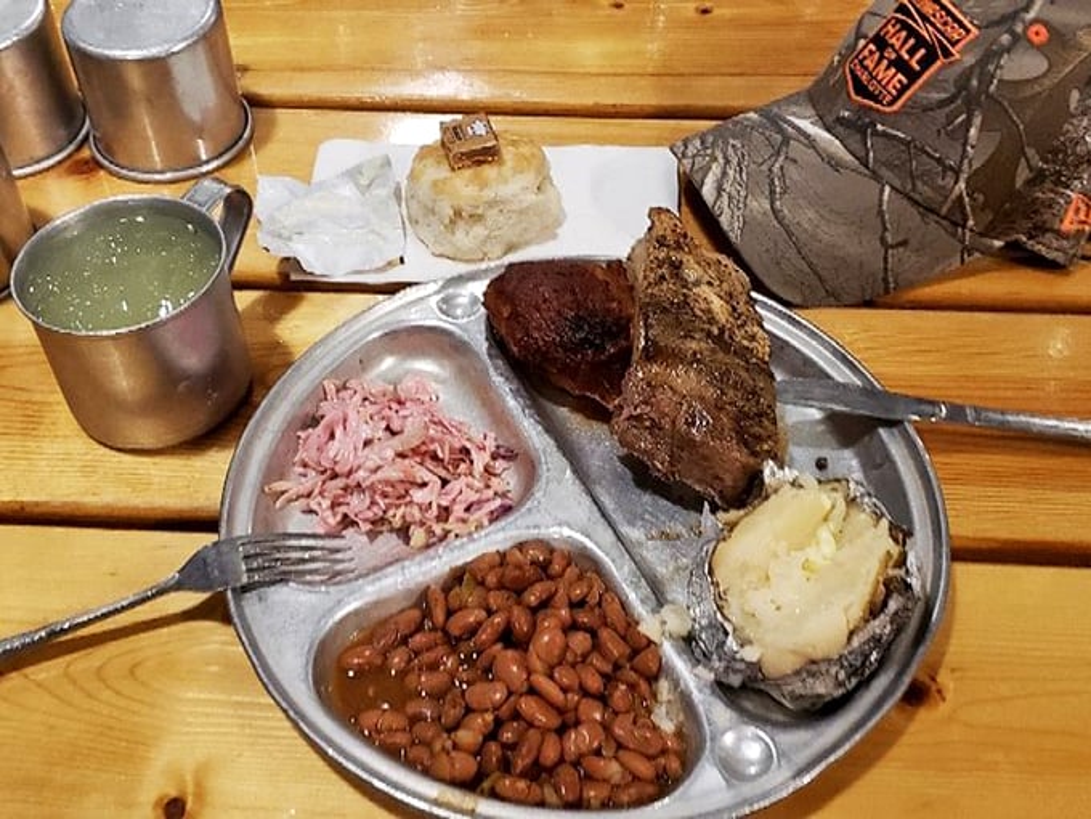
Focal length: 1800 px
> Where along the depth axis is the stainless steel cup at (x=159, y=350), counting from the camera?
67.5 cm
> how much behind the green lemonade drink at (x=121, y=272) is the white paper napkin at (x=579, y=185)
12.2 cm
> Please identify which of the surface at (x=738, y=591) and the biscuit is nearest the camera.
The surface at (x=738, y=591)
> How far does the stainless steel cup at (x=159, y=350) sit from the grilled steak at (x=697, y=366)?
20.3 cm
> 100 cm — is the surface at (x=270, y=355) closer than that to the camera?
Yes
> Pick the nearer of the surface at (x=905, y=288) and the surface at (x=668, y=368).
The surface at (x=668, y=368)
